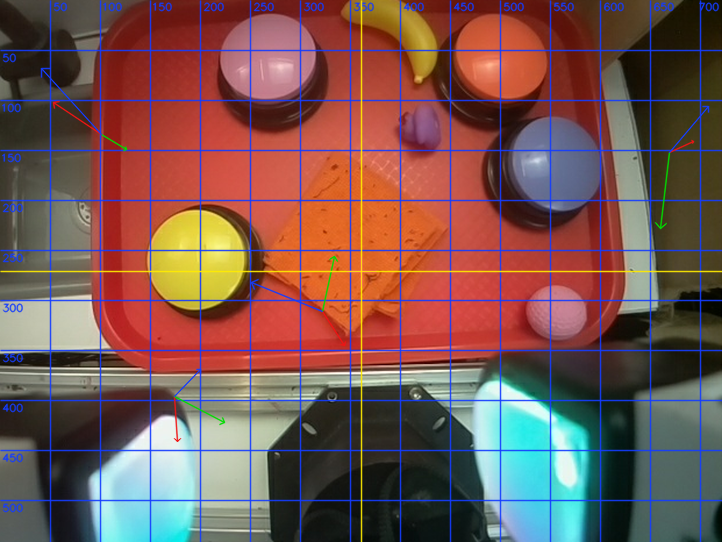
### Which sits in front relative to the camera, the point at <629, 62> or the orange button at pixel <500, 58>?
The orange button at pixel <500, 58>.

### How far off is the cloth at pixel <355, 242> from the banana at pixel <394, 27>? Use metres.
0.182 m.

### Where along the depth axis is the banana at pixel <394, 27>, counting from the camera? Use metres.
0.309 m.

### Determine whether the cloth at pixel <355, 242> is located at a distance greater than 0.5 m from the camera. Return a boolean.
False

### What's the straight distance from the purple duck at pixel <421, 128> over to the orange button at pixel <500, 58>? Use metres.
0.077 m.

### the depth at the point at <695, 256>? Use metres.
0.298 m.

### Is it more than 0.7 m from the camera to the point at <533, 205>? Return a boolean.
False

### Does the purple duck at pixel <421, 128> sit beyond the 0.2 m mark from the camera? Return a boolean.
True

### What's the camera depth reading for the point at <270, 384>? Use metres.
0.298 m.

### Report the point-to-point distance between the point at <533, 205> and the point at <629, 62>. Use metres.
0.194 m.

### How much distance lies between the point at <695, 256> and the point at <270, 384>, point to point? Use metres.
0.357 m.

